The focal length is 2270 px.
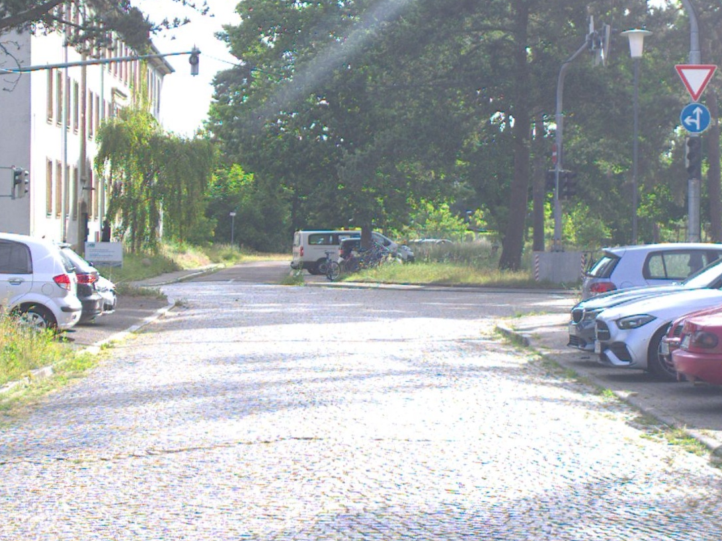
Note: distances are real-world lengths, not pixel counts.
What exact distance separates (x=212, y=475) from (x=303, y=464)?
0.82 meters

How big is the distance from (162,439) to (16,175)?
2460 inches

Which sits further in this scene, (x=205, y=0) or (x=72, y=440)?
(x=205, y=0)

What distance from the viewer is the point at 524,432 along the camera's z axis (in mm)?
18246

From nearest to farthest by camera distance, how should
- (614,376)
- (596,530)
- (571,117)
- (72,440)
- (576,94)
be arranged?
1. (596,530)
2. (72,440)
3. (614,376)
4. (576,94)
5. (571,117)

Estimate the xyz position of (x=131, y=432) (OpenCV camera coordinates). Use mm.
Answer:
(-1789, 1255, 17583)

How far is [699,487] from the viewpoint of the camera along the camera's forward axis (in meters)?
14.8

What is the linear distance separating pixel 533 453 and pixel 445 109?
5586 centimetres

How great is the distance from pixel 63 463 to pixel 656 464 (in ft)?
13.6

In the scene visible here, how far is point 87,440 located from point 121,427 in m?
1.21

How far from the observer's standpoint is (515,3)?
7025 cm

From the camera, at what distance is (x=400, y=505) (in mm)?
12824

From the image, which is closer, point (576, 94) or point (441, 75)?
point (576, 94)

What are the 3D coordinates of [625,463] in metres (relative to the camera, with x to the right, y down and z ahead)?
(1.84, 1.34, 15.86)

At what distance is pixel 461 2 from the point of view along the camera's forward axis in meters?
71.3

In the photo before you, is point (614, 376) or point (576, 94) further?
point (576, 94)

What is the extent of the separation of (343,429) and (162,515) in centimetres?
578

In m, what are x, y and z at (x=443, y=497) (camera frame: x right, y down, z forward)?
(0.48, 1.33, 13.32)

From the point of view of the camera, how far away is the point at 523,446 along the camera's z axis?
16.8 metres

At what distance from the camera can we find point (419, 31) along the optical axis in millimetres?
72187

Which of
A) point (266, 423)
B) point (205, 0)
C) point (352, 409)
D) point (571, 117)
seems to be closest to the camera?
point (266, 423)

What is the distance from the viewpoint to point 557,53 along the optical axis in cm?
7417

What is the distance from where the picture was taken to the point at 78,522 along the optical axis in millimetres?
12096
